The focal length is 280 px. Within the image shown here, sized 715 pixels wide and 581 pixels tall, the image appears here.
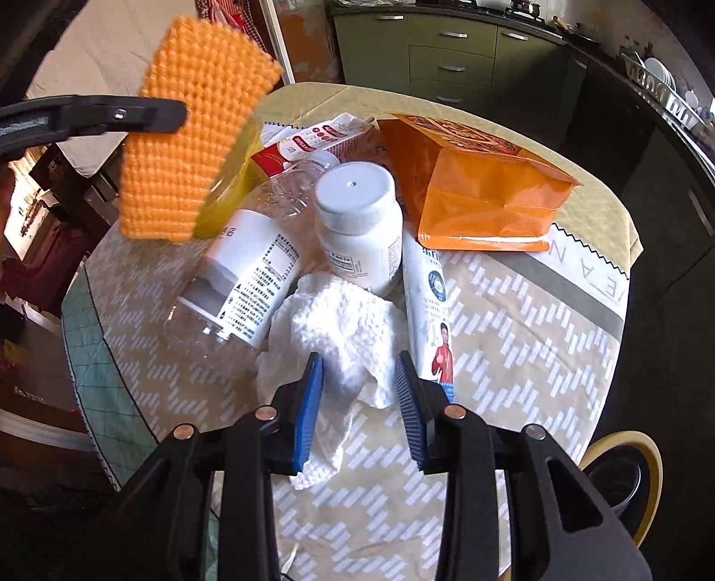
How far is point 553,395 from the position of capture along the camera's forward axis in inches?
5.28

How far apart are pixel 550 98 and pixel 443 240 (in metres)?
1.61

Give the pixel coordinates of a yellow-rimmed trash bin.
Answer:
(626, 483)

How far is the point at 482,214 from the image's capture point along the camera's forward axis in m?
0.16

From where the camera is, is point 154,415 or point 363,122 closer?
point 154,415

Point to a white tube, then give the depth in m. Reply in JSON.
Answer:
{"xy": [429, 304], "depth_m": 0.150}

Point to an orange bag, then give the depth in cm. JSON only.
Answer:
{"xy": [474, 188], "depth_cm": 14.5}

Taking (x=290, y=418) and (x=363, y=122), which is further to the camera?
(x=363, y=122)

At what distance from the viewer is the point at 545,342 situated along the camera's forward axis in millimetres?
150

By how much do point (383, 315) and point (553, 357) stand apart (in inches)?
4.72

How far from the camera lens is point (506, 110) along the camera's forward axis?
3.676 feet

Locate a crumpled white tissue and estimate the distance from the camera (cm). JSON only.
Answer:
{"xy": [340, 331], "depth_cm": 14.0}

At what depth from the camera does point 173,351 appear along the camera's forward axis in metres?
0.18

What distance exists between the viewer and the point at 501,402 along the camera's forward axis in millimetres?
139

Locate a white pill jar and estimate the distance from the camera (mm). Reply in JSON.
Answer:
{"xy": [358, 224], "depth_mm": 121}

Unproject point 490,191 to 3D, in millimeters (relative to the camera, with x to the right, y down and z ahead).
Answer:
(83, -64, 145)

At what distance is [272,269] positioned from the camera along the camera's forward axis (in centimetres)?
15.8

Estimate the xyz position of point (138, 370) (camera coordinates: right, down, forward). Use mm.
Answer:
(-187, 65, 178)

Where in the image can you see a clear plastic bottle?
(250, 277)

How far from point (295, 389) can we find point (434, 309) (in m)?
0.09

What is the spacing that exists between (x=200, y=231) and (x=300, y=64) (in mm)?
1202

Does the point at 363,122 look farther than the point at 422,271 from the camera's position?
Yes

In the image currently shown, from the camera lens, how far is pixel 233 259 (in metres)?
0.15
